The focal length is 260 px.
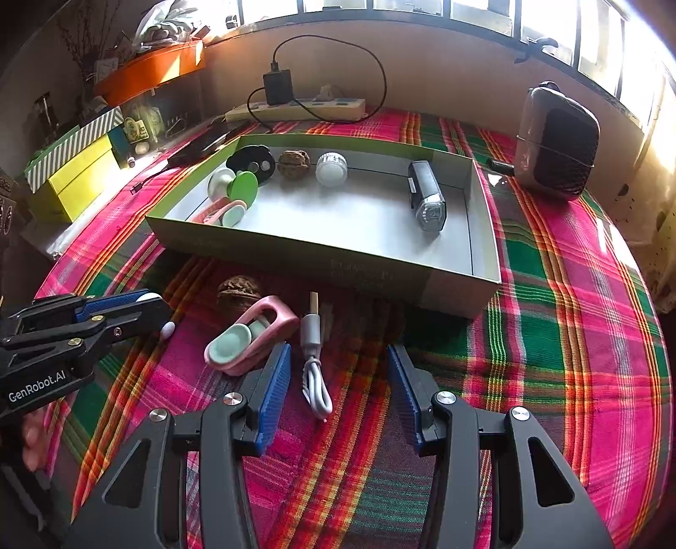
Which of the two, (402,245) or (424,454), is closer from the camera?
(424,454)

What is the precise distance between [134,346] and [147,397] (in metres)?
0.041

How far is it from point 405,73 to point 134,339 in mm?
555

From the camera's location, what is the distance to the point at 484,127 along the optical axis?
15.10 inches

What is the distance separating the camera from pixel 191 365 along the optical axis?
12.5 cm

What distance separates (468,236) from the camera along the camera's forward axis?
179 mm

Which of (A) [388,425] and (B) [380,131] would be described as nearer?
(A) [388,425]

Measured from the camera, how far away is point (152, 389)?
0.114m

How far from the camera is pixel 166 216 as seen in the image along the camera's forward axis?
17.8 cm

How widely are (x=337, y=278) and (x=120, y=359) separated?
15.7cm

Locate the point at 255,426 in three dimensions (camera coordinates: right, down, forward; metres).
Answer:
(-0.025, 0.044, 0.068)

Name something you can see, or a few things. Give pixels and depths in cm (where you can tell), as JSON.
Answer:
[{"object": "ball", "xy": [167, 330], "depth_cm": 13.2}, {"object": "walnut", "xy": [238, 289], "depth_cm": 12.8}, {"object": "open green box", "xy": [295, 248], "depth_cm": 13.4}, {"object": "power strip", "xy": [295, 110], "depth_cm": 36.3}, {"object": "coiled white cable", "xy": [314, 371]}, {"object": "small heater", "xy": [557, 142]}]

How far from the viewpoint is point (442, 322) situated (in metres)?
0.138

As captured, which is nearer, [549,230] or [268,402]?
[268,402]

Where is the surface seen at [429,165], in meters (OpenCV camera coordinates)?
(0.078, -0.099, 0.193)

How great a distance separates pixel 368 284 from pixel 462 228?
0.337ft

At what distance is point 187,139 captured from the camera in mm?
392

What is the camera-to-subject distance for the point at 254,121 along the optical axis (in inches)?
15.19
